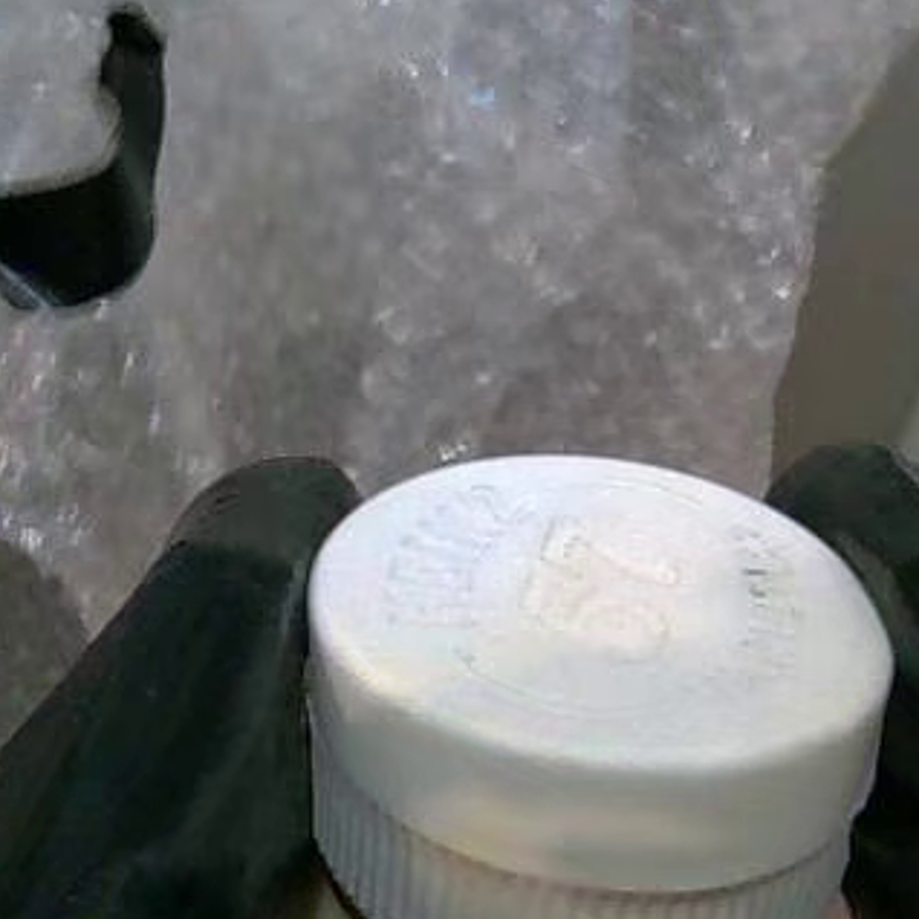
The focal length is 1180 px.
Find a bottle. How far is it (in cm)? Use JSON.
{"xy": [596, 732], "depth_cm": 6.2}
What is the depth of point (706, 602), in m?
0.074
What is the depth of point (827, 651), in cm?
7.0
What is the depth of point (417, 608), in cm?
7.1
